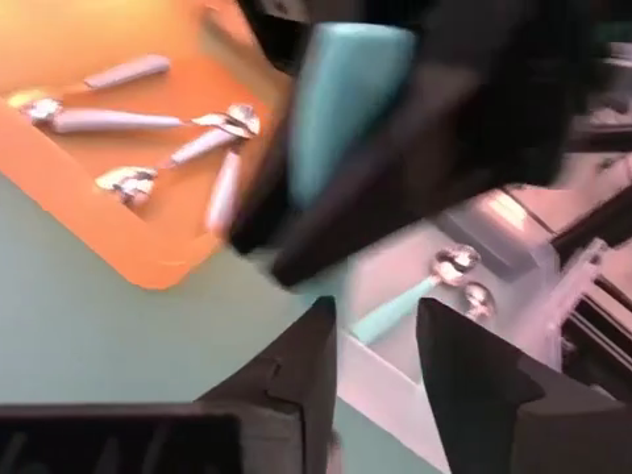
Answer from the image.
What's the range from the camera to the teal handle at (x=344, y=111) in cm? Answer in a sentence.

In this image, the depth of the teal handle at (x=344, y=111) is roughly 8.9 cm.

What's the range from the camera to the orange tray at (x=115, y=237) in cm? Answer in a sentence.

In this image, the depth of the orange tray at (x=115, y=237) is roughly 24.3 cm.

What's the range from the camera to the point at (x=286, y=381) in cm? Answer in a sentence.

In this image, the depth of the point at (x=286, y=381) is roughly 6.4 cm.

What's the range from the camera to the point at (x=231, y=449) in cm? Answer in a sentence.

In this image, the depth of the point at (x=231, y=449) is roughly 3.6 cm.

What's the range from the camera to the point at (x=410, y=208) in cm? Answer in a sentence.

In this image, the depth of the point at (x=410, y=208) is roughly 9.9 cm.

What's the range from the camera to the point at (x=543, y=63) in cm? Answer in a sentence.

In this image, the depth of the point at (x=543, y=63) is roughly 8.4 cm.

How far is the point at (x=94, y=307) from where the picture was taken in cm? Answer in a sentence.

From the lens, the point at (x=94, y=307) is about 24.8 cm away.

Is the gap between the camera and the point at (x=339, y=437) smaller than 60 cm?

yes

